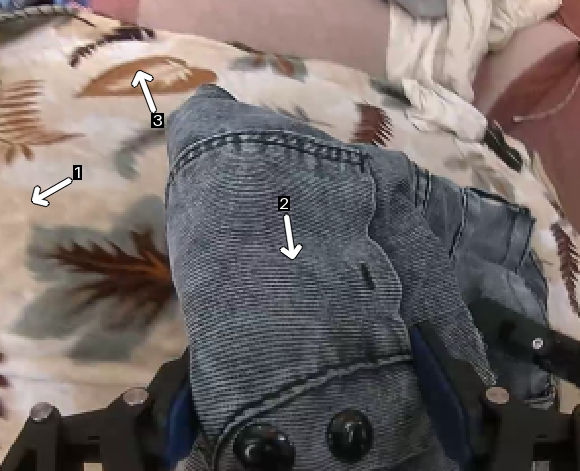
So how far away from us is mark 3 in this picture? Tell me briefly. 0.36 metres, roughly.
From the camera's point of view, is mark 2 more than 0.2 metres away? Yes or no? no
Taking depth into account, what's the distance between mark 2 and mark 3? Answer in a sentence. It comes to 0.37 metres.
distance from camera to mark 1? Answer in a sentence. It's about 0.21 metres away.
